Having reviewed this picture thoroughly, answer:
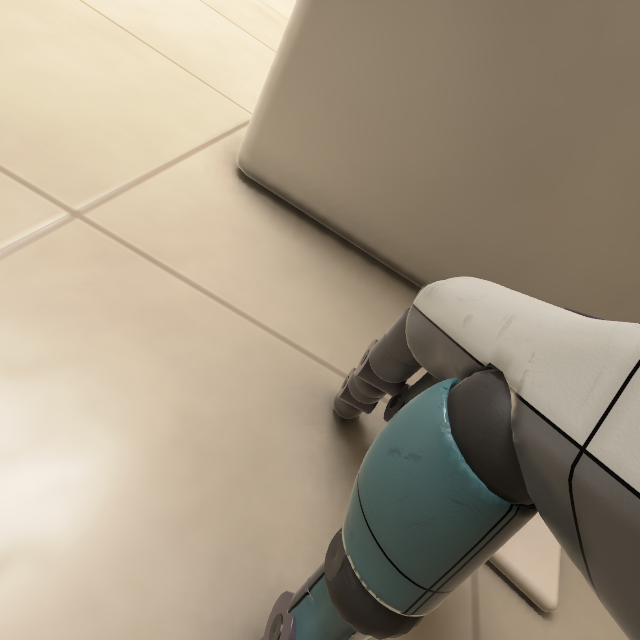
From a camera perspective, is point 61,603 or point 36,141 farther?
point 36,141

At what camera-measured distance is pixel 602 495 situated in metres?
0.063

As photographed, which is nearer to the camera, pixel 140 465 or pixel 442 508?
pixel 442 508

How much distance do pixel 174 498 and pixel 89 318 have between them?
0.102m

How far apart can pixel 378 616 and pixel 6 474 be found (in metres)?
0.142

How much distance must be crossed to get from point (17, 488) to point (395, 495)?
14.3 centimetres

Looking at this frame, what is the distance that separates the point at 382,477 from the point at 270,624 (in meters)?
0.083

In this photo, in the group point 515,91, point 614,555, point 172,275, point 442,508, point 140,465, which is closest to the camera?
point 614,555

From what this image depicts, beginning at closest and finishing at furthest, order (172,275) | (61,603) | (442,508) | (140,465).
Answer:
1. (442,508)
2. (61,603)
3. (140,465)
4. (172,275)

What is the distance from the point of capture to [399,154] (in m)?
0.328

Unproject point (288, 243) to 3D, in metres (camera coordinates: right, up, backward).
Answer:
(-0.026, 0.064, -0.346)

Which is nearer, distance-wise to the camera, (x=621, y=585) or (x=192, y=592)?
(x=621, y=585)

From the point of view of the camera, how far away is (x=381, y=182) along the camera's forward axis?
1.131 ft

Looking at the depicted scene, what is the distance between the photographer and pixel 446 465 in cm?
9.0

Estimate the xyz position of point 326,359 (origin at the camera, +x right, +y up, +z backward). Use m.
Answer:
(0.004, -0.026, -0.278)

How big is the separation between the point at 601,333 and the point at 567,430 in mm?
20

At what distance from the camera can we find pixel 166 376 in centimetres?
21.3

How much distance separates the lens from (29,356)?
0.611 ft

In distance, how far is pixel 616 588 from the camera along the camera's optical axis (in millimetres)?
64

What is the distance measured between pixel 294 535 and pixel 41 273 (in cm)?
18.4

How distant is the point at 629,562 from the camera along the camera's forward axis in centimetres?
6.1

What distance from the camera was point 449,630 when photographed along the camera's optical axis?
19.7cm

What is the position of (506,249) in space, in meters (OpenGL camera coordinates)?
(0.158, 0.060, -0.350)
